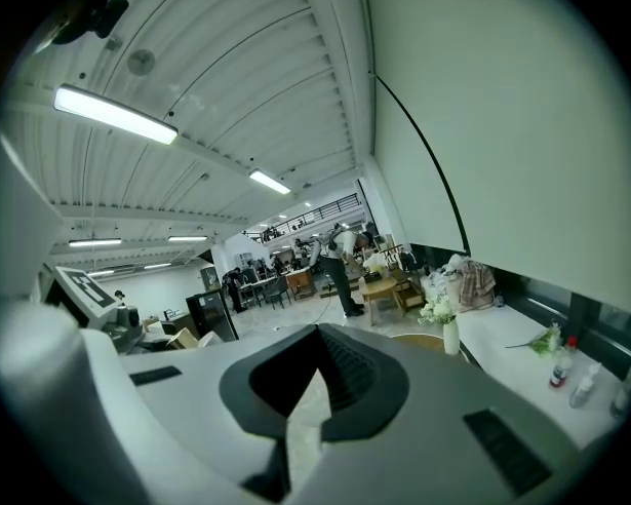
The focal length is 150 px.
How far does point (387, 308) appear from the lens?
2.128 metres

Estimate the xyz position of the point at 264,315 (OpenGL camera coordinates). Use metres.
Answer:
(-1.311, -1.613, -3.710)

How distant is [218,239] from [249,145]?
11.941 feet

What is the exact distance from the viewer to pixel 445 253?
1.583 metres

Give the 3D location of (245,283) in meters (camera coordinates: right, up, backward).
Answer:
(-2.302, -1.038, -4.832)

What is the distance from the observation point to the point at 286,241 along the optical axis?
15.940 ft

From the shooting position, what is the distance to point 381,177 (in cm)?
260.3

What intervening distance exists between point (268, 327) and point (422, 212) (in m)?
3.182

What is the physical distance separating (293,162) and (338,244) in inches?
75.82

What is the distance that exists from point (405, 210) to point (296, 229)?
11.270ft

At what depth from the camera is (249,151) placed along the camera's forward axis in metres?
2.054

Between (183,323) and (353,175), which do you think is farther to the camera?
(353,175)

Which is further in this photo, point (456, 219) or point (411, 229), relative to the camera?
point (411, 229)

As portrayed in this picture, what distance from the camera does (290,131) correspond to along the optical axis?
1935 mm

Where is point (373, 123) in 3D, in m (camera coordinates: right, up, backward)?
(0.844, 1.878, -1.769)

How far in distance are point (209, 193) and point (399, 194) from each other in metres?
3.497

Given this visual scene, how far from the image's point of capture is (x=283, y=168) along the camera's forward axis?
9.421 feet

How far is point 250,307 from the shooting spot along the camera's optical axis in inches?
192.12

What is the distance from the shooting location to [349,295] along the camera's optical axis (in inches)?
89.70

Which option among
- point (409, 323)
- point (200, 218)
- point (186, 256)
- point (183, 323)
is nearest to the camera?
point (409, 323)

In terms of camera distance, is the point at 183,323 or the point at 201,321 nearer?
the point at 201,321

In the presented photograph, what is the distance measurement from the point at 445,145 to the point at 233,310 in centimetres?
612.8

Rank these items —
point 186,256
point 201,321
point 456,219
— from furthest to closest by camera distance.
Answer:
point 186,256, point 201,321, point 456,219
